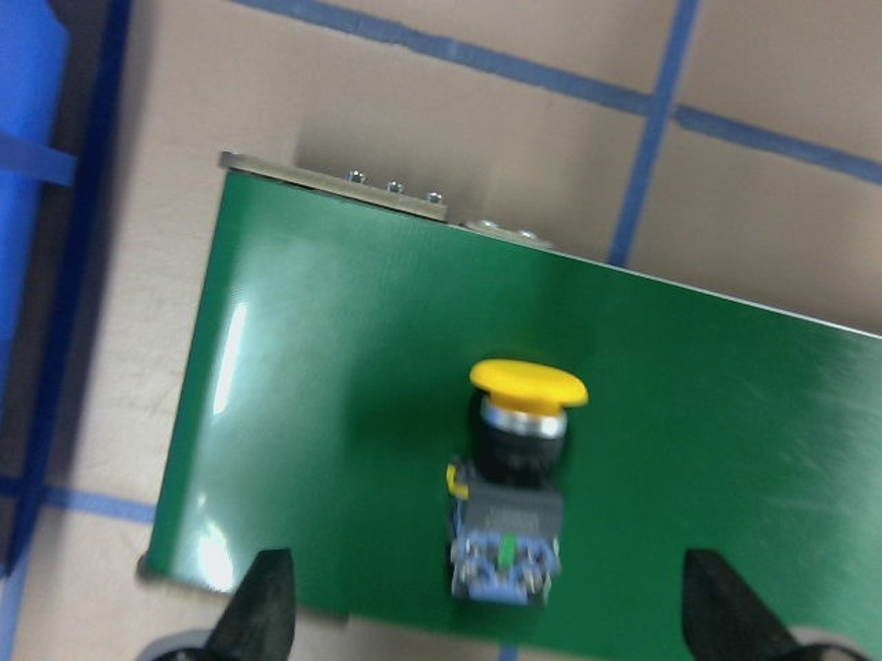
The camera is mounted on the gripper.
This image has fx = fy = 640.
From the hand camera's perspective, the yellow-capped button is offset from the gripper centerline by 0.031 meters up.
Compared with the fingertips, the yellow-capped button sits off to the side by 0.018 meters right.
